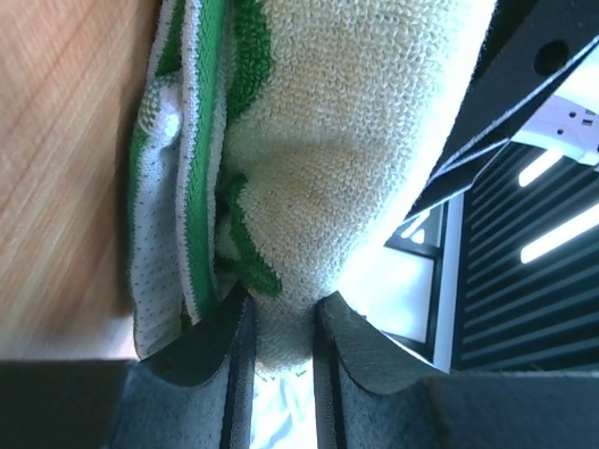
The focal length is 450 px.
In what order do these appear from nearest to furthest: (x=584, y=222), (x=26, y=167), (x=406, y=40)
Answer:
1. (x=26, y=167)
2. (x=406, y=40)
3. (x=584, y=222)

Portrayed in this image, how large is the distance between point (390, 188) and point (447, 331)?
81.44 inches

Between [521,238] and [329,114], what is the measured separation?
1.929 m

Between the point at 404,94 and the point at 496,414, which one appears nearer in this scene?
the point at 496,414

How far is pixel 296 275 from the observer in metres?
0.113

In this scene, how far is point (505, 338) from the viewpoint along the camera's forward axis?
1.737m

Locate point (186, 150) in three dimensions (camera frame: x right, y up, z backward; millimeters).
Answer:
(-24, 16, -96)

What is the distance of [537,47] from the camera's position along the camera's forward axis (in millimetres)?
118

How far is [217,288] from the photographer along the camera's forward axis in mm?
126

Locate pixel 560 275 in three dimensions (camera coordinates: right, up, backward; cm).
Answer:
(96.3, -18.8, -163.5)

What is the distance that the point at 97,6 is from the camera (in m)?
0.064

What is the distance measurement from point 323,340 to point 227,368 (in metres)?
0.039

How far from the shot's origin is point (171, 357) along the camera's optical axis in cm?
8.0

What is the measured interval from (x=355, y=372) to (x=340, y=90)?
0.055 m

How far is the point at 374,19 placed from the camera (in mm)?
84

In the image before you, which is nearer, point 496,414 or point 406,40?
point 496,414

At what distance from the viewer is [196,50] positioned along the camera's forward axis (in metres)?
0.085

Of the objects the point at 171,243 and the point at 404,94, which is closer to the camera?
the point at 404,94

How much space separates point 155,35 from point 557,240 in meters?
1.880

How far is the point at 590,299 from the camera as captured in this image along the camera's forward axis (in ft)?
4.897

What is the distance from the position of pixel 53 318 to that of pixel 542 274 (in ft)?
6.200

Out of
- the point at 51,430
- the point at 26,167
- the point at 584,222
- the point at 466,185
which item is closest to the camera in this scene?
the point at 51,430

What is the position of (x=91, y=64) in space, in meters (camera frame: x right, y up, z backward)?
(-0.032, 0.025, -0.067)
